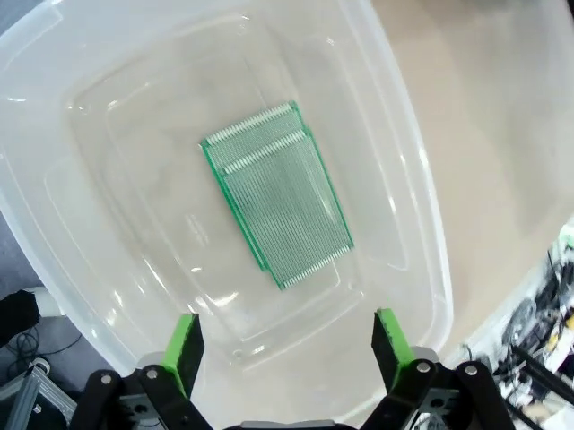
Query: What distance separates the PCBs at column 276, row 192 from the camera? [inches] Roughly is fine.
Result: 10 in
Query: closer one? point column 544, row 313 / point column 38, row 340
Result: point column 544, row 313
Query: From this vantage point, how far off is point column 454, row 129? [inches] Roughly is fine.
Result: 12 in
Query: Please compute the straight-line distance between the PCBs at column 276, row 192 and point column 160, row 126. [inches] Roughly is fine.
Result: 4 in
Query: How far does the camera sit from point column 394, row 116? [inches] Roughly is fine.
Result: 7 in
